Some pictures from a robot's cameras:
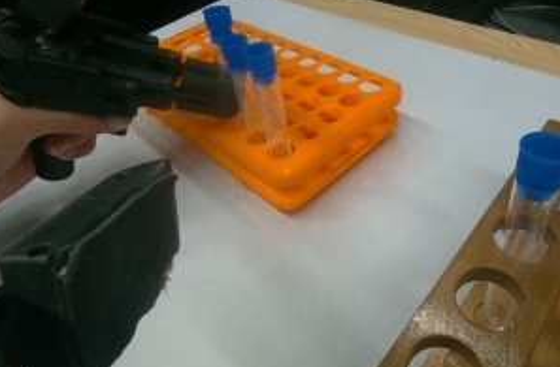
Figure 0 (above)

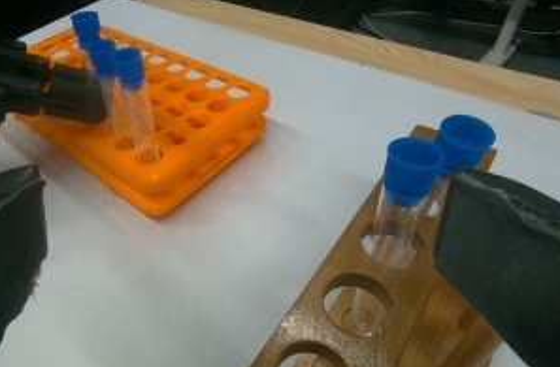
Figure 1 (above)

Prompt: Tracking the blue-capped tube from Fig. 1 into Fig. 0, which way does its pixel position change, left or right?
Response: right

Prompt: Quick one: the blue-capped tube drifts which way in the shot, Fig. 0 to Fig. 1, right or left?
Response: left

